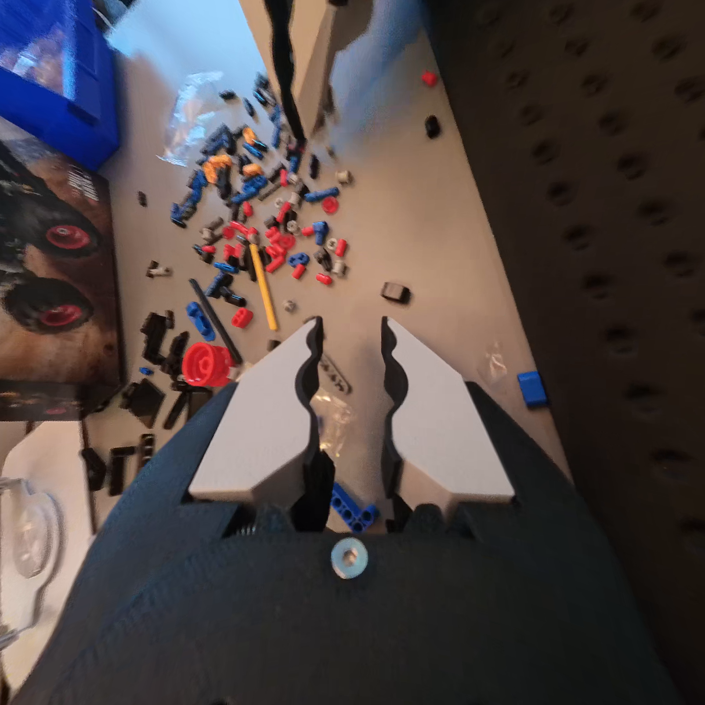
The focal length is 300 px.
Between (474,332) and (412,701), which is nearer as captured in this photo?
(412,701)

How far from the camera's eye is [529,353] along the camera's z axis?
139 mm

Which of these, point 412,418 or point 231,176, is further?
point 231,176

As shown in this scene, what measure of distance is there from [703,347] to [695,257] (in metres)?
0.032

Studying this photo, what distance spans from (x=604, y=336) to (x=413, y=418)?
0.088 metres

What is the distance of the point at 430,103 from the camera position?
179 mm

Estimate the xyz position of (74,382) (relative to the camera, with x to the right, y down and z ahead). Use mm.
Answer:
(-220, 23, 234)

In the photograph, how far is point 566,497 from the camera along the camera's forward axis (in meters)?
0.062

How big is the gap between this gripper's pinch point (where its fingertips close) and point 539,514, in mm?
111

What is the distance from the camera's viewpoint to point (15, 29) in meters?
0.363

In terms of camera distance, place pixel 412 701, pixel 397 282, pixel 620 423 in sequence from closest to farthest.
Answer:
pixel 412 701 < pixel 620 423 < pixel 397 282

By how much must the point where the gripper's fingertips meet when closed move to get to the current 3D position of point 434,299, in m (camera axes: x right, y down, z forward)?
(0.044, -0.014, 0.010)

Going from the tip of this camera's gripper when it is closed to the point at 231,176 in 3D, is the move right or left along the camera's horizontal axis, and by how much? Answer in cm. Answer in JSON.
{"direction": "left", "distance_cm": 10.3}

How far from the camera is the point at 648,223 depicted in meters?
0.111

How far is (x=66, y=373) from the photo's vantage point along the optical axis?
23.1 centimetres

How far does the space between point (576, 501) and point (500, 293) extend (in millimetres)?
108

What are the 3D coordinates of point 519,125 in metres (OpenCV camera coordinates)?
(0.077, -0.105, 0.136)

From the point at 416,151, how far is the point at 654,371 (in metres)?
0.163

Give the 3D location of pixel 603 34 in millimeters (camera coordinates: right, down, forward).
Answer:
(107, -135, 126)

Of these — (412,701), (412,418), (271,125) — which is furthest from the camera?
(271,125)

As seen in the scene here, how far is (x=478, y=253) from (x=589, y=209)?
0.046 metres

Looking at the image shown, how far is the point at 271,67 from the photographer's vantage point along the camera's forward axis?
0.544 ft

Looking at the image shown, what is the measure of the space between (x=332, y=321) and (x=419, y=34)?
192 millimetres

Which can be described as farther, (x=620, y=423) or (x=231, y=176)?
(x=231, y=176)

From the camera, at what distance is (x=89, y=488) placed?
270mm

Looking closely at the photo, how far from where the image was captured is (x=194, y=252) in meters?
0.256

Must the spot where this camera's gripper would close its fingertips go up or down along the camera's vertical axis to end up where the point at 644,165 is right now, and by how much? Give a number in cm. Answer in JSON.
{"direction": "up", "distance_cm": 5.7}
